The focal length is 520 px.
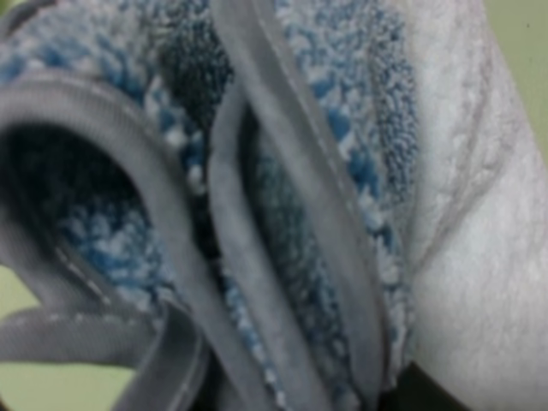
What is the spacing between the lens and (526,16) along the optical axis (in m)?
0.23

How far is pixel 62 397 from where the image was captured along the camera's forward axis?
20.5 cm

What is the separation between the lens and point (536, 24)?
0.23 metres

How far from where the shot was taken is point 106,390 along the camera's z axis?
0.675 ft

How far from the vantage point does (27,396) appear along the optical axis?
0.20 metres
